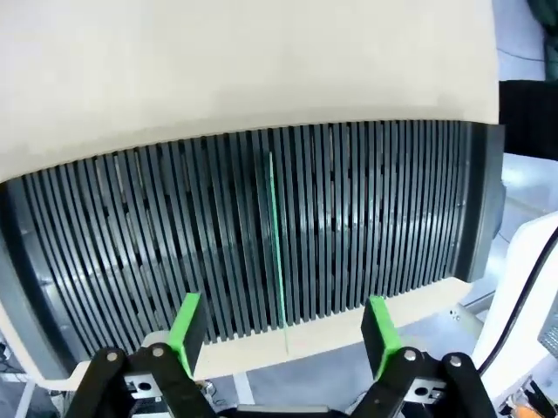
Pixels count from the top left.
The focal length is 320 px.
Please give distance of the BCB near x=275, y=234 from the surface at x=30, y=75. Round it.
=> roughly 24 centimeters
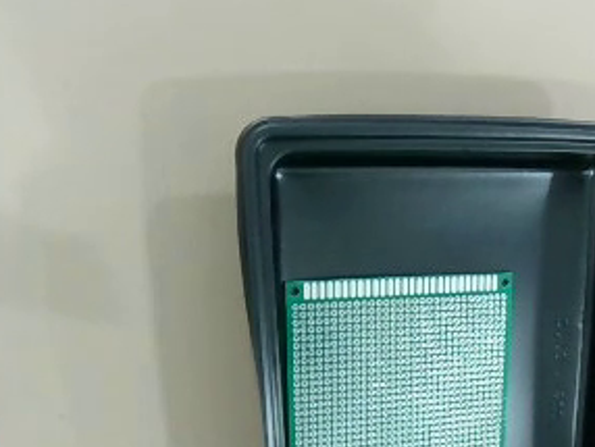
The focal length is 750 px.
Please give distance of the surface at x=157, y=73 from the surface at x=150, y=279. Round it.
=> roughly 6 centimeters
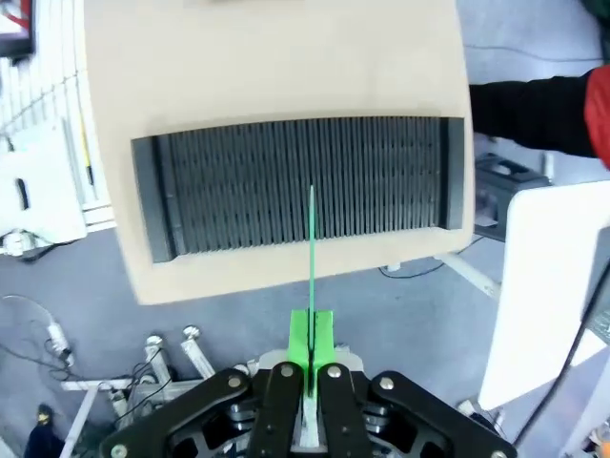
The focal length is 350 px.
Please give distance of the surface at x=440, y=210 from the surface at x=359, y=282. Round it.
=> roughly 111 centimeters
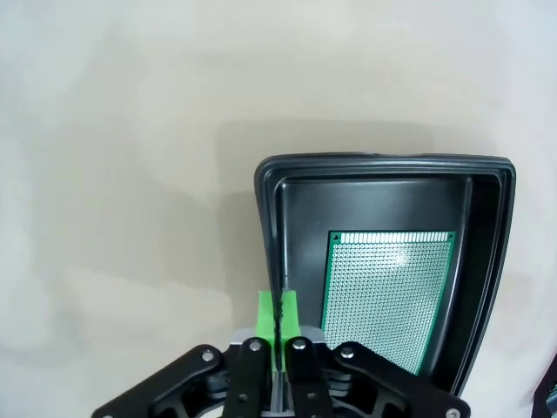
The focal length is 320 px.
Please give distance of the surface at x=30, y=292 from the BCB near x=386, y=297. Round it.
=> roughly 23 centimeters
